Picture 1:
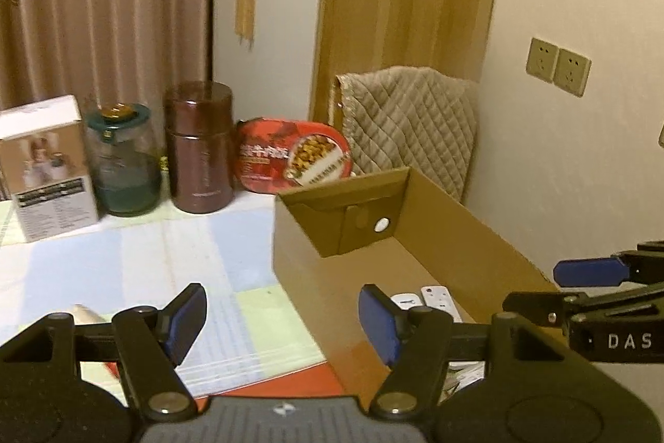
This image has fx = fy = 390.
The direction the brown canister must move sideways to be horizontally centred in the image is right.
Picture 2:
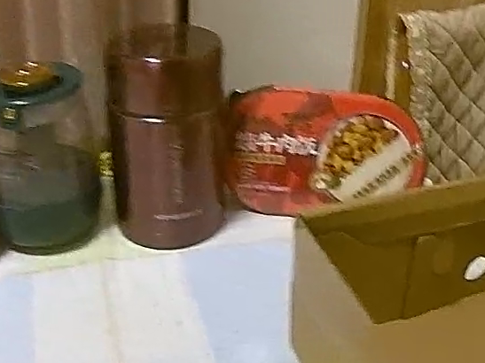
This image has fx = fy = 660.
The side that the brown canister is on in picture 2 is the left.
